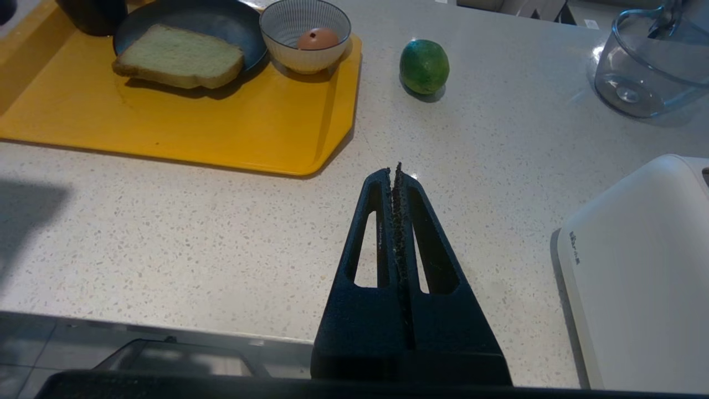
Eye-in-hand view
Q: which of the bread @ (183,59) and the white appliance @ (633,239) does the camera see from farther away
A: bread
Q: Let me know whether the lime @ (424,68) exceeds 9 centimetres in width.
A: no
